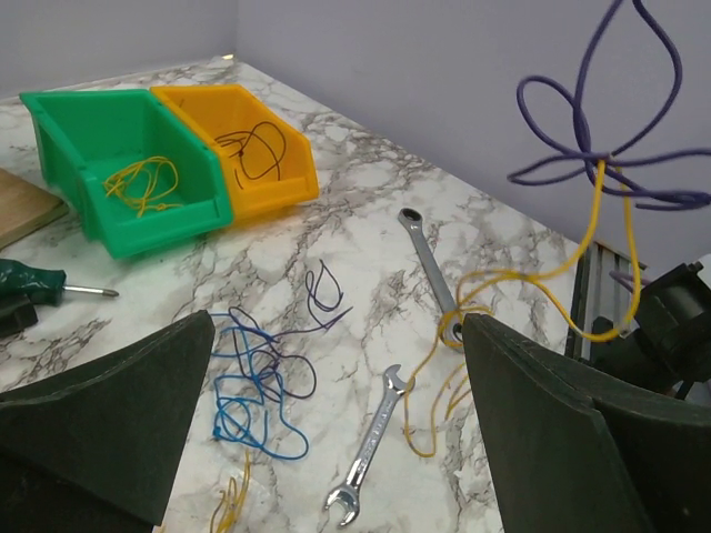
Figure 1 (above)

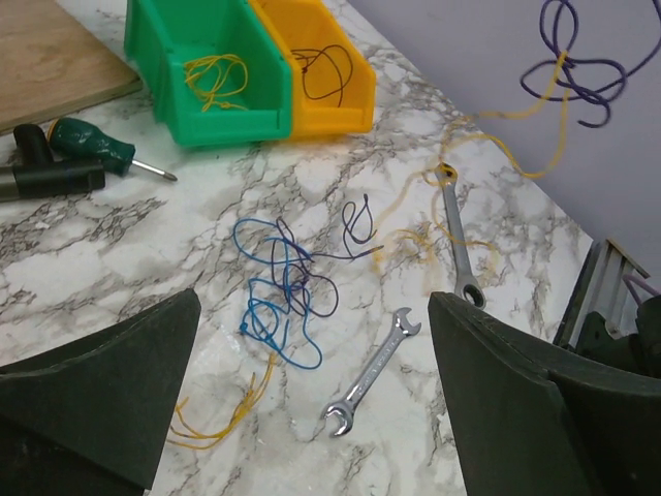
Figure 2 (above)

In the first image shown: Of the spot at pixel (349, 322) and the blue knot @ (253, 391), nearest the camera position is the blue knot @ (253, 391).
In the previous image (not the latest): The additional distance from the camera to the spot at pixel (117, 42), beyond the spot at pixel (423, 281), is 4 in.
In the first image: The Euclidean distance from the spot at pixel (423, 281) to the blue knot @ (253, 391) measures 10 in.
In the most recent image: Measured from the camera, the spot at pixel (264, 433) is 11 in away.
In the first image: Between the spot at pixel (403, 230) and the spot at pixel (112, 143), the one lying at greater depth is the spot at pixel (403, 230).
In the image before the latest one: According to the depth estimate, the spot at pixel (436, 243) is 23 in from the camera.
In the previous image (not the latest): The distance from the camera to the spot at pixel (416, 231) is 22 in.
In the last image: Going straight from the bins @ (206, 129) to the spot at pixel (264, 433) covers 10 in.
